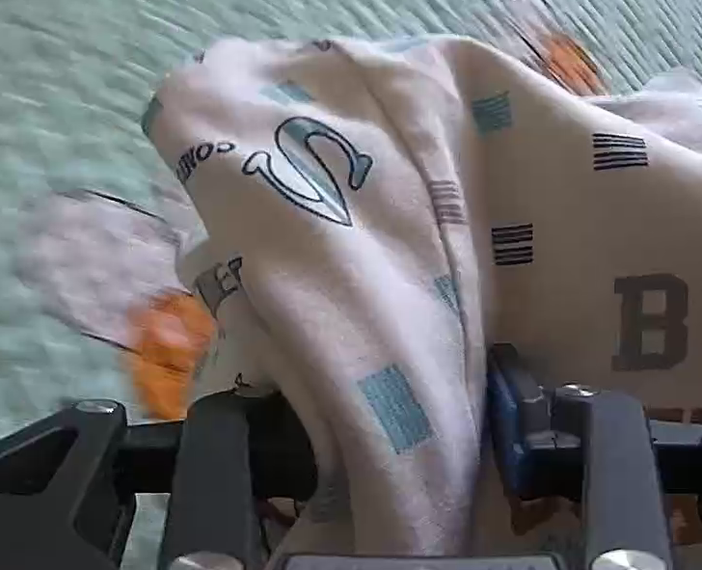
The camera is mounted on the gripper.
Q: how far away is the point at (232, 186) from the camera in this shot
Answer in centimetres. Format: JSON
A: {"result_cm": 11.3}
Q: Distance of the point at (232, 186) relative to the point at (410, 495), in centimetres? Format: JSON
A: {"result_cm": 5.5}
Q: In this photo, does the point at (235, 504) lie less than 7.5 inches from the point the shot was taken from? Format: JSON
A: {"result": true}
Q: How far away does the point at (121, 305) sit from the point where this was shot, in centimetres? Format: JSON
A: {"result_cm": 28.9}
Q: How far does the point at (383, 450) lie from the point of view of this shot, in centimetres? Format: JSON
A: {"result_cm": 10.5}
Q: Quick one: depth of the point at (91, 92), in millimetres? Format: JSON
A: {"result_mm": 319}
